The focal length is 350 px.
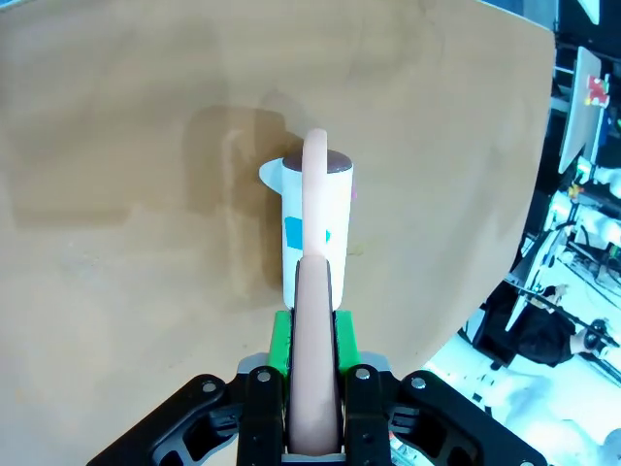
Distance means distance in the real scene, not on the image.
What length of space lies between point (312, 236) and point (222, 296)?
0.09 metres

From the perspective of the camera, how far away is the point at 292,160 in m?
0.19

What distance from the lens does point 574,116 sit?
47.21 inches

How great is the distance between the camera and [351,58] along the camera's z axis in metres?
0.21

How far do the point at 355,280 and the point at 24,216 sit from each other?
25.8 centimetres

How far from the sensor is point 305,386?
0.344 ft

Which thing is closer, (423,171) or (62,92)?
(62,92)

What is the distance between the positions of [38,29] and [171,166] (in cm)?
9.4

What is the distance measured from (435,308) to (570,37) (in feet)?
13.69

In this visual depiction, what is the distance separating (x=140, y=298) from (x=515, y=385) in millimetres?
888

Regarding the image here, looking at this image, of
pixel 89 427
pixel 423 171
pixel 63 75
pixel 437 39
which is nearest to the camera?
pixel 63 75

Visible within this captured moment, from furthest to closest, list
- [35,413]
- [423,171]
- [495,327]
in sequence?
[495,327] → [423,171] → [35,413]

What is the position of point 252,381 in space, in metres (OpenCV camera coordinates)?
(-0.017, 0.044, 0.101)

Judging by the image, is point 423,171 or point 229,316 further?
point 423,171

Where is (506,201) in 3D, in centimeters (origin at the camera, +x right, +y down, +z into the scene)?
(35.1, -6.6, 55.8)

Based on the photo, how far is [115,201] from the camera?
14.9 centimetres

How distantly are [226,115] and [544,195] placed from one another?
169.0cm

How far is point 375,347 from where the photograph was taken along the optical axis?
40.4 cm

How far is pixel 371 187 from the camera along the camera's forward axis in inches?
10.74

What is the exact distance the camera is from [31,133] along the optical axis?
10.9 cm

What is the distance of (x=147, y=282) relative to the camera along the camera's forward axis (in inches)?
6.97

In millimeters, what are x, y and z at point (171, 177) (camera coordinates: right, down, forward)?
(-68, -30, 164)

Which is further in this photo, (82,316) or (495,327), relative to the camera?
(495,327)
